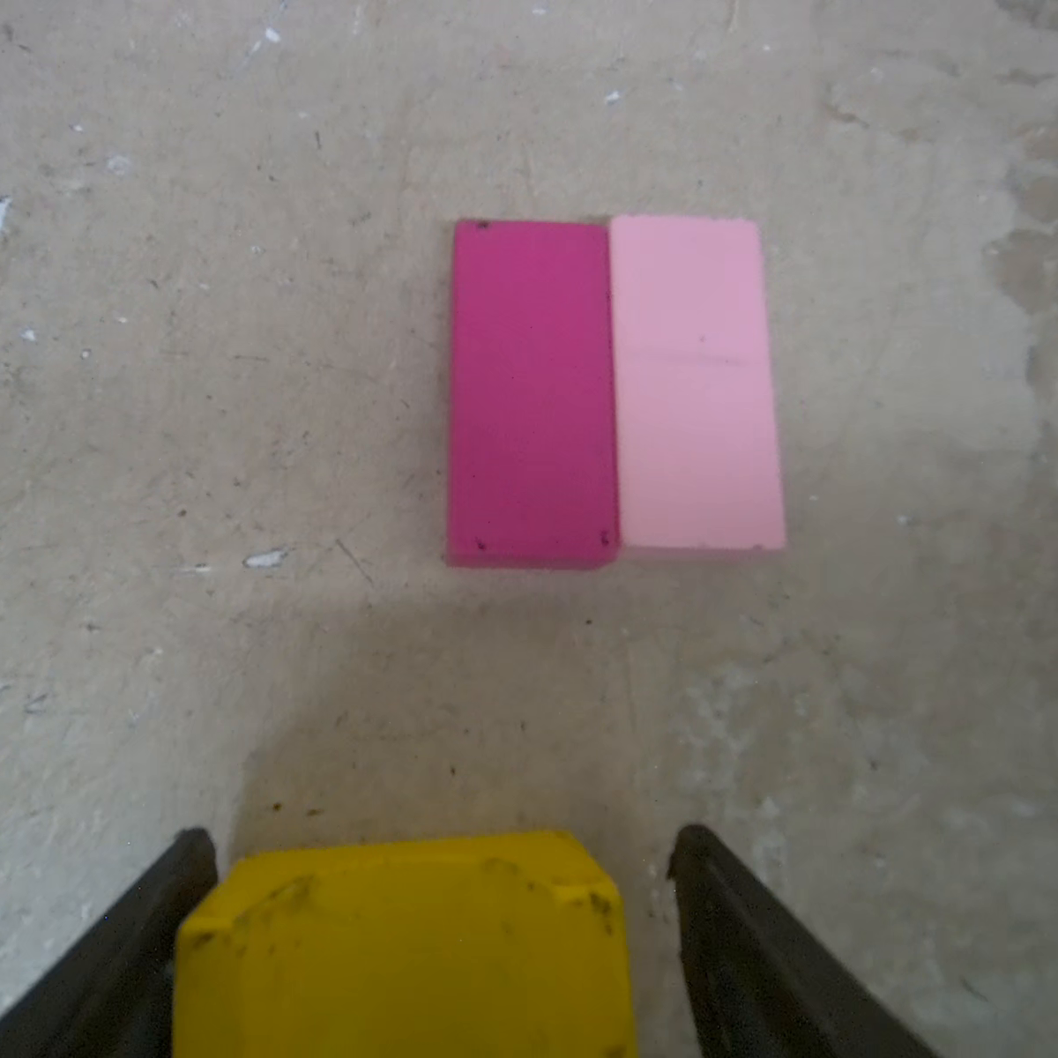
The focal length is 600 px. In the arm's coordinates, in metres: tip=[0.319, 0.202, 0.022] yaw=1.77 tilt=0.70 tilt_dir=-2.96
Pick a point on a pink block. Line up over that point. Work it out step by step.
Pink block: at (533, 479)
Going straight down, the gripper lands at: (434, 866)
Gap right in the image ≈ 0.017 m
Gap up in the image ≈ 0.058 m
Image right, in the arm's axes = (cos(yaw), sin(yaw)) = (cos(1.77), sin(1.77)) = (-0.198, 0.980)
Image up, in the arm's axes = (-sin(yaw), cos(yaw)) = (-0.980, -0.198)
Move = gap right * image right + gap up * image up = 0.017 * (-0.198, 0.980) + 0.058 * (-0.980, -0.198) = (-0.060, 0.005) m
Target = tip + move = (0.319, 0.202) + (-0.060, 0.005) = (0.259, 0.207) m
Distance to move = sqrt((-0.060)^2 + 0.005^2) = 0.060 m
Lined up before moving (within 0.02 m)? 0.060 >= 0.02, so no
